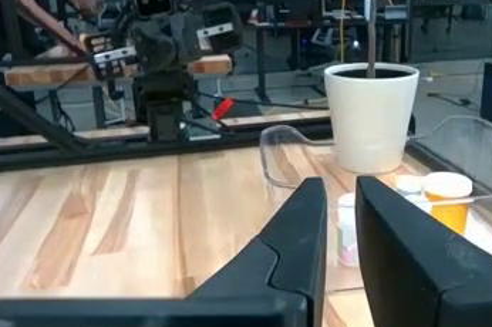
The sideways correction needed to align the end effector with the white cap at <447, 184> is 127 millimetres right.
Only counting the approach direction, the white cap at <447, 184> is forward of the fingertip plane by 300 millimetres.
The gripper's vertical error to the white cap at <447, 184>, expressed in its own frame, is 157 millimetres down.
